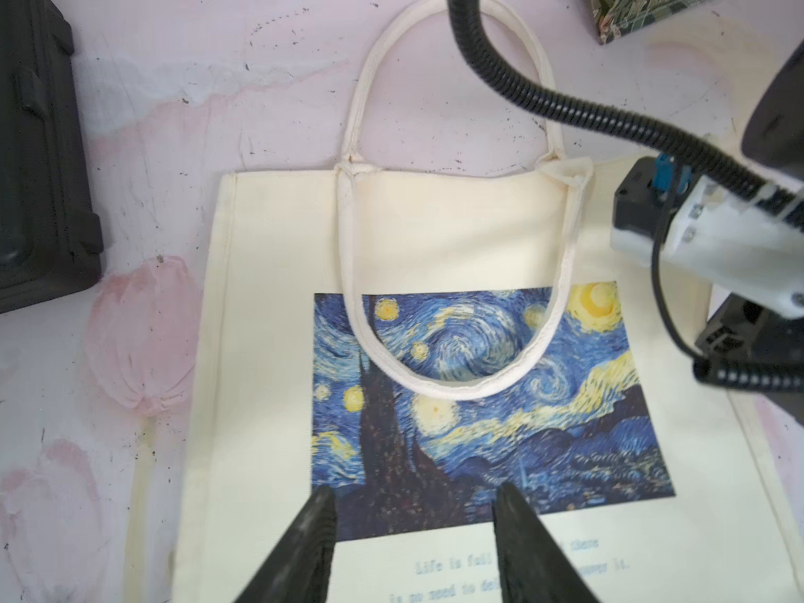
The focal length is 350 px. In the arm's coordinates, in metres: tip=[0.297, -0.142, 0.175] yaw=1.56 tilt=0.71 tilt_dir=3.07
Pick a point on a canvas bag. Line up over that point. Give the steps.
Canvas bag: pixel (700, 554)
Where the gripper would land: (403, 440)
Gap right in the image ~ 0.208 m
Gap up in the image ~ -0.073 m
Image right, in the arm's axes = (cos(yaw), sin(yaw)) = (cos(1.56), sin(1.56)) = (0.011, 1.000)
Image up, in the arm's axes = (-sin(yaw), cos(yaw)) = (-1.000, 0.011)
Move = gap right * image right + gap up * image up = 0.208 * (0.011, 1.000) + (-0.073) * (-1.000, 0.011) = (0.075, 0.207) m
Goal = tip + move = (0.297, -0.142) + (0.075, 0.207) = (0.372, 0.065) m
Distance to move = sqrt(0.075**2 + 0.207**2) = 0.220 m
Already lined up (within 0.02 m)? 0.220 >= 0.02, so no
